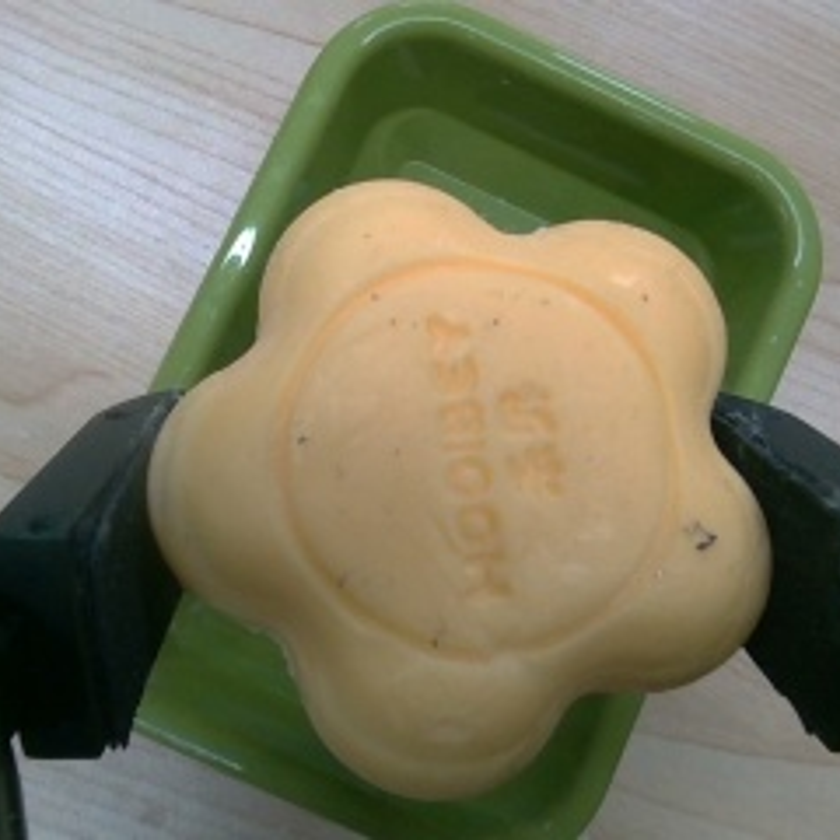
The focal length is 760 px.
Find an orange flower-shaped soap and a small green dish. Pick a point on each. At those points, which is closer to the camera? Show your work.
Orange flower-shaped soap: pixel (453, 502), depth ≈ 6.5 cm
Small green dish: pixel (439, 103), depth ≈ 13.7 cm
Compare the depths: 6.5 < 13.7
Closer to the camera: orange flower-shaped soap
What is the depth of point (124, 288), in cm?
15.5
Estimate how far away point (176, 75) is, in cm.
15.8
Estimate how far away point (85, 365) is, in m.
0.154
